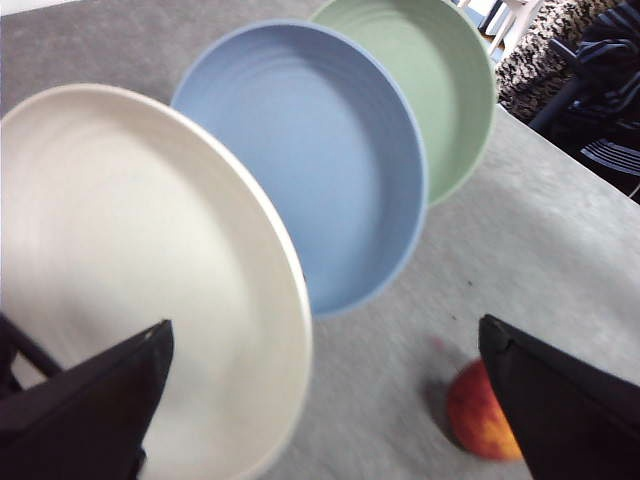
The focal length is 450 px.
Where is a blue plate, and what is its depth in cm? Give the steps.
Location: (310, 112)
Opposite edges: (240, 30), (401, 265)
Apparent size = sqrt((401 - 240)^2 + (265 - 30)^2) = 285 px
True size: about 19.1 cm
Distance = focal length * true size / apparent size = 450 * 19.1 / 285 = 30.2 cm
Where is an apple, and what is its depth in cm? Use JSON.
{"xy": [476, 415], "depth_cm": 32.3}
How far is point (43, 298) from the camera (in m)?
0.263
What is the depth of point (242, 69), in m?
0.324
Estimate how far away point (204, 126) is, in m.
0.342
